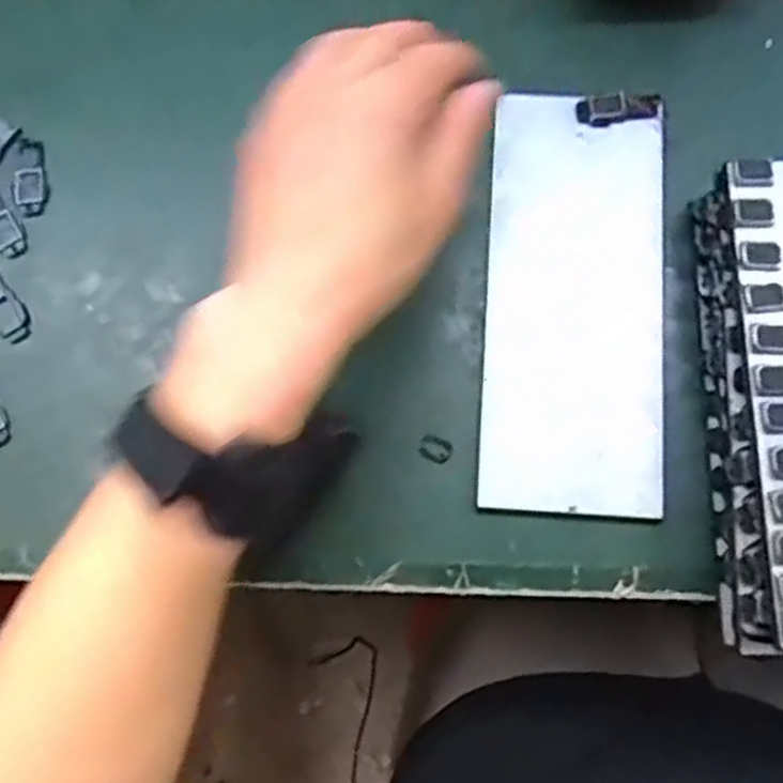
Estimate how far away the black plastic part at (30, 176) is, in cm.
40.2
